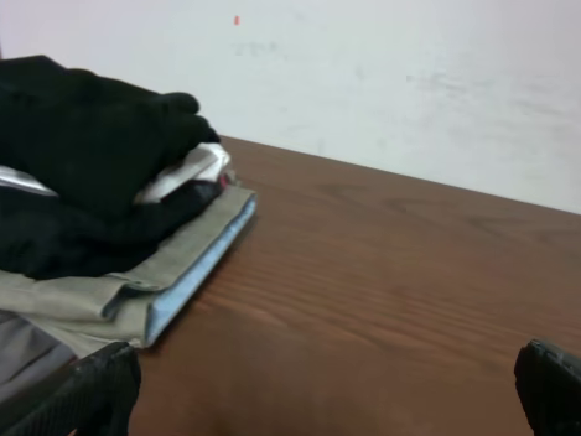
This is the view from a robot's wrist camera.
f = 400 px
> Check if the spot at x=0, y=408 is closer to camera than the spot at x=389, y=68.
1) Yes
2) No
1)
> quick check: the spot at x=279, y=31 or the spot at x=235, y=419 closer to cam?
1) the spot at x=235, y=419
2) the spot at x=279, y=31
1)
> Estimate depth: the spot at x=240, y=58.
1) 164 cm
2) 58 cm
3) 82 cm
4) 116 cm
2)
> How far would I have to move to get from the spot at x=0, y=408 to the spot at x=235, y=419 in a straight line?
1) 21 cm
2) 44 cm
1)
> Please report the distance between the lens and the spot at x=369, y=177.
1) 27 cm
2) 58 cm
2)
